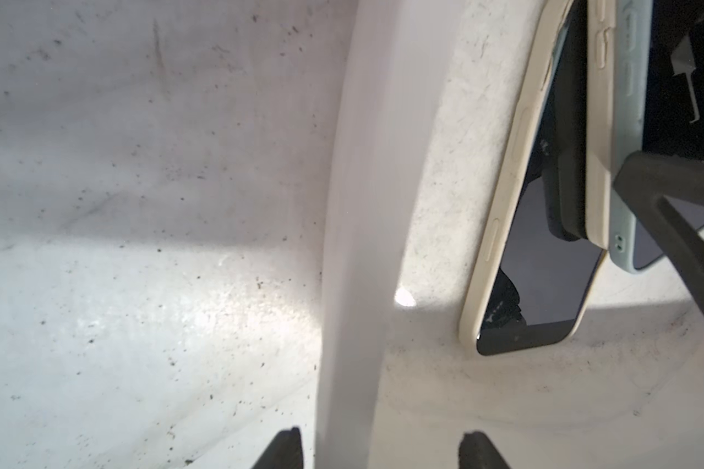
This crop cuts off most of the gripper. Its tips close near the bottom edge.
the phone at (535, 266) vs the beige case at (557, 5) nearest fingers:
phone
